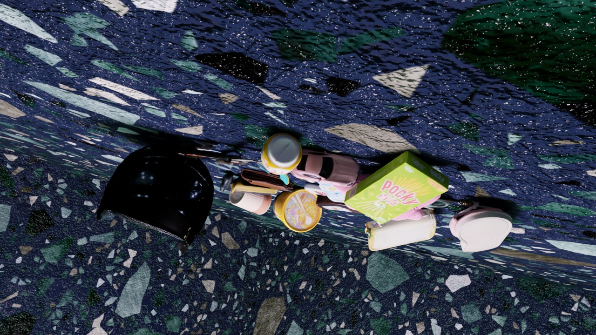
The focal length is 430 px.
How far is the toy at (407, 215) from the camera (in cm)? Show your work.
Edges: (335, 186), (423, 212)
True size: about 16.8 cm
Apparent size = sqrt((423 - 335)^2 + (212 - 186)^2) = 92 px
Depth = focal length * true size / apparent size = 430 * 16.8 / 92 = 78.5 cm
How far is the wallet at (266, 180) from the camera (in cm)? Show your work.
Edges: (240, 174), (292, 185)
True size: about 13.9 cm
Apparent size = sqrt((292 - 240)^2 + (185 - 174)^2) = 53 px
Depth = focal length * true size / apparent size = 430 * 13.9 / 53 = 112.8 cm
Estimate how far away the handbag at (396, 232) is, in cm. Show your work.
Edges: (368, 238), (436, 222)
True size: about 16.6 cm
Apparent size = sqrt((436 - 368)^2 + (238 - 222)^2) = 70 px
Depth = focal length * true size / apparent size = 430 * 16.6 / 70 = 102.0 cm
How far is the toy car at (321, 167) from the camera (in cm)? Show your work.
Edges: (293, 168), (358, 177)
True size: about 11.2 cm
Apparent size = sqrt((358 - 293)^2 + (177 - 168)^2) = 66 px
Depth = focal length * true size / apparent size = 430 * 11.2 / 66 = 73.0 cm
